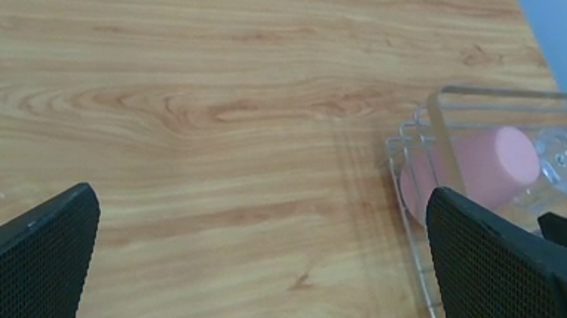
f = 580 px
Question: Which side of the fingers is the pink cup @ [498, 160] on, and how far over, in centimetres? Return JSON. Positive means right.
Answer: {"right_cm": 18.6}

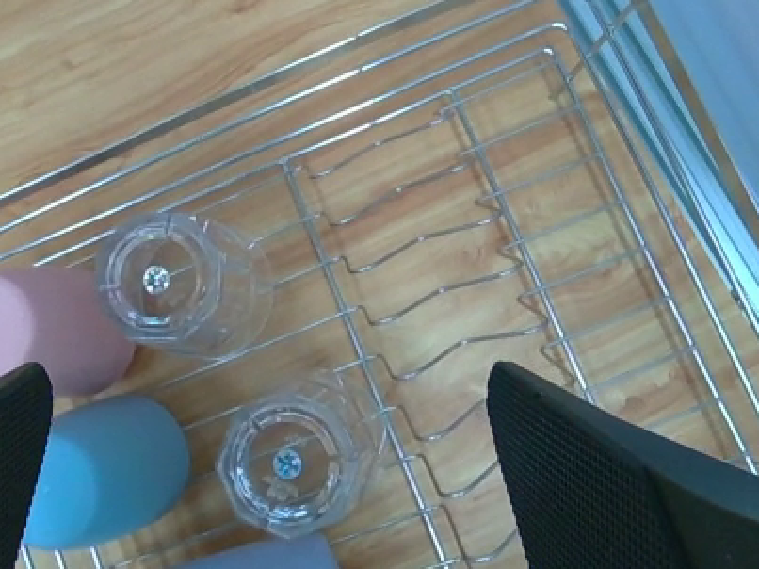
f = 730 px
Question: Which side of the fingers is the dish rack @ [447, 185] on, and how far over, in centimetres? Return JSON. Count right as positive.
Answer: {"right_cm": 10.8}

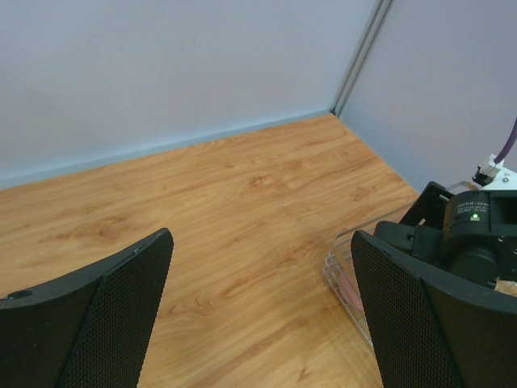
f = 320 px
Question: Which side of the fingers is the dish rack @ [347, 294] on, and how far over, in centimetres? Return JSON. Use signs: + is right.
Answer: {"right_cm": 13.5}

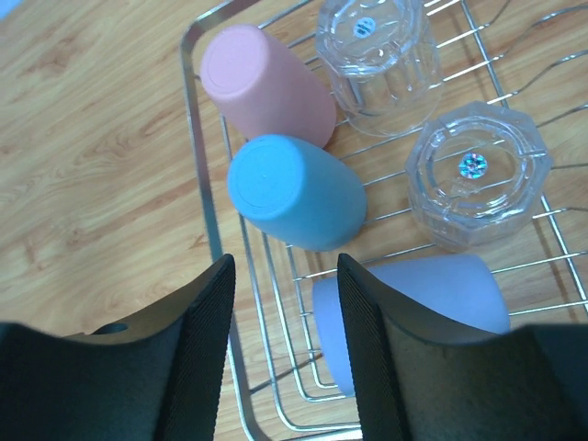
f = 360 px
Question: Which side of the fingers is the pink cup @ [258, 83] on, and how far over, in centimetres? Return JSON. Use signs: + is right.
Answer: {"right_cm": -1.8}

